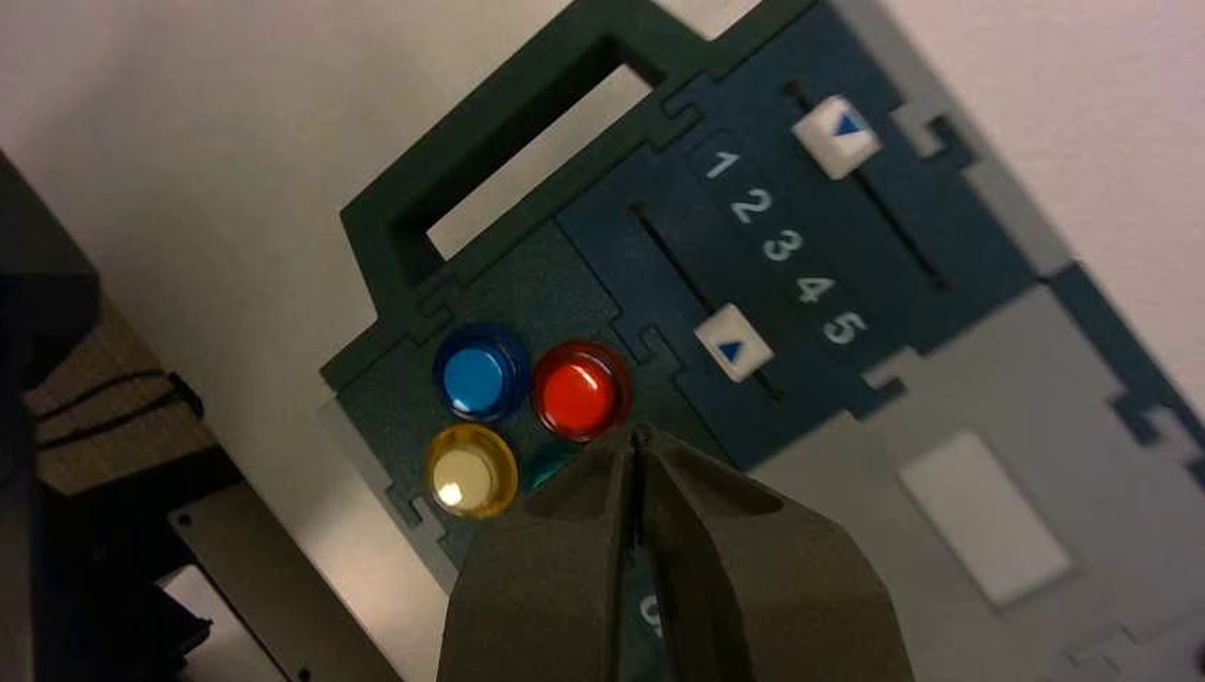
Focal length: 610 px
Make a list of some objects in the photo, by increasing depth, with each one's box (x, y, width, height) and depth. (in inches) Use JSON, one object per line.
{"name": "red push button", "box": [533, 341, 98, 101], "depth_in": 7.2}
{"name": "blue push button", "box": [433, 324, 98, 98], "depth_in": 7.4}
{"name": "yellow push button", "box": [426, 423, 93, 96], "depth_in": 7.6}

